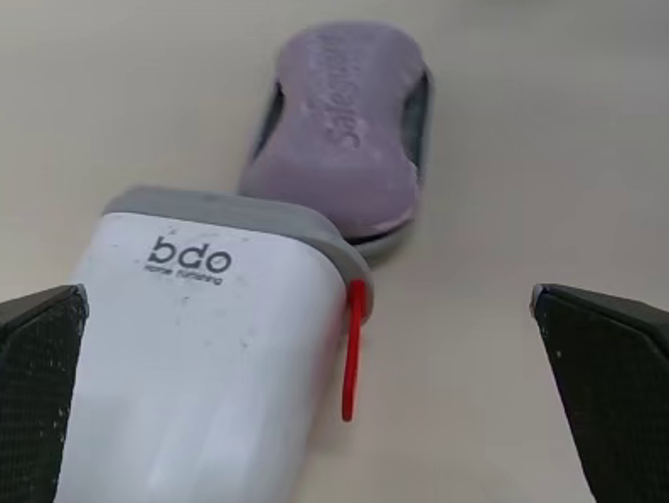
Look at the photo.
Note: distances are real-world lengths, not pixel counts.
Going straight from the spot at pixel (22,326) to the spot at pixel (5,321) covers 0.2 centimeters.
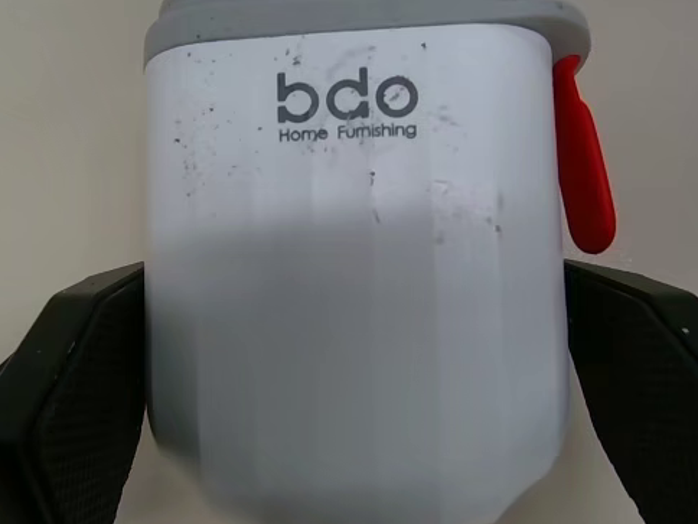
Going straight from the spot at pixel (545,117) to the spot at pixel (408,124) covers 2.2 centimeters.
